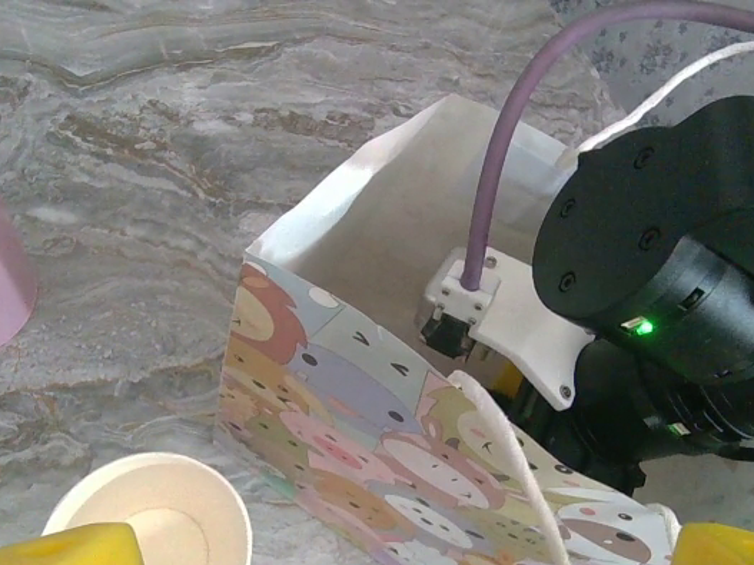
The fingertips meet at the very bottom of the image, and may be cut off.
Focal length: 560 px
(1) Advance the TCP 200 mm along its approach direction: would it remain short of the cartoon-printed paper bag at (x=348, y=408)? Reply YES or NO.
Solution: NO
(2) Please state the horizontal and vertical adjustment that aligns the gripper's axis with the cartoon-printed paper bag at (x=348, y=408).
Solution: Left by 23 mm and down by 50 mm
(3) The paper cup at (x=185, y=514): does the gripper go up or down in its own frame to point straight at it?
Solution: Down
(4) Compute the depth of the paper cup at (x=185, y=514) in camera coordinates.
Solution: 351 mm
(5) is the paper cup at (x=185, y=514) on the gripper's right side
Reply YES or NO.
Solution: NO
